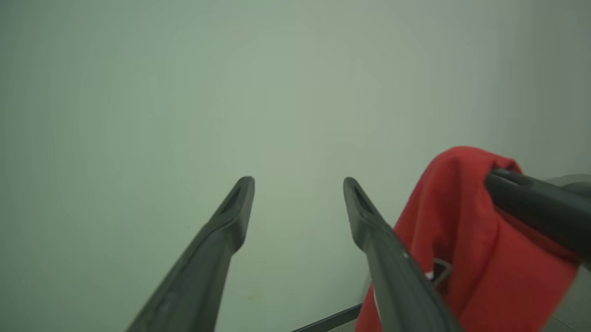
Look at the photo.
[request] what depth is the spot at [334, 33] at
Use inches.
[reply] 17.8 in.
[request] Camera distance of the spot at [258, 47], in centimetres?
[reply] 40.9 cm.
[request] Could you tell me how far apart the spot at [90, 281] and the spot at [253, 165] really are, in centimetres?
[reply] 37.5 cm.
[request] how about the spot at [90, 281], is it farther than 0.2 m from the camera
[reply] Yep.
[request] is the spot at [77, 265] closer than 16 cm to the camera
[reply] Nope.
